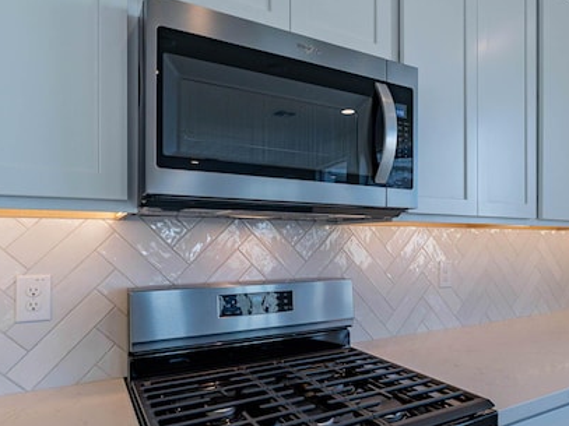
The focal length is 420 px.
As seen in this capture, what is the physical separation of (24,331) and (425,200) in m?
1.19

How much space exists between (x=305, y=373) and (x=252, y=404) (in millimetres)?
234

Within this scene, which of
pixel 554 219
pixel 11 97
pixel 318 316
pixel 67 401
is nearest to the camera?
pixel 11 97

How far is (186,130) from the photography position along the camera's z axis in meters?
0.91

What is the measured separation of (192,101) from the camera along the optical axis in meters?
0.93

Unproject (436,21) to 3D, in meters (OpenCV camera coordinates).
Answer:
(0.49, -0.61, 1.40)

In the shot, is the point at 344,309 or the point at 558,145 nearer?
the point at 344,309

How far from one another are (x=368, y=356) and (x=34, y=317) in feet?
3.14

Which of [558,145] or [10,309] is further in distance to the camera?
[558,145]

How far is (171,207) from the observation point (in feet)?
3.23

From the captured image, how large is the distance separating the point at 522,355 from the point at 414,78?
981 mm

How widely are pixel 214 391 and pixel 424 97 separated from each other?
107 centimetres

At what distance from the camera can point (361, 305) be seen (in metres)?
1.55

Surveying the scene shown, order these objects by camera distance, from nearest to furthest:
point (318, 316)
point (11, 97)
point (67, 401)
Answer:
point (11, 97) < point (67, 401) < point (318, 316)

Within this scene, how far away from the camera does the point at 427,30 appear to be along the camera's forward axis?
54.1 inches

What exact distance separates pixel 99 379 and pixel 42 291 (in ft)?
0.92

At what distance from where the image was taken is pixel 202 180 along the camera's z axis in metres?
0.91

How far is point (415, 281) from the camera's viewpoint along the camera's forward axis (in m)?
1.68

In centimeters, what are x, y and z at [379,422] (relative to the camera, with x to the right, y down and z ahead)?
(20, 44, 86)

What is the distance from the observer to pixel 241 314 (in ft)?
4.02

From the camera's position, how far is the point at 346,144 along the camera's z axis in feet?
3.67

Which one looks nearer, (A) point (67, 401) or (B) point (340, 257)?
(A) point (67, 401)

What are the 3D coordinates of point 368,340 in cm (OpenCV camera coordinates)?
(31, 47, 155)
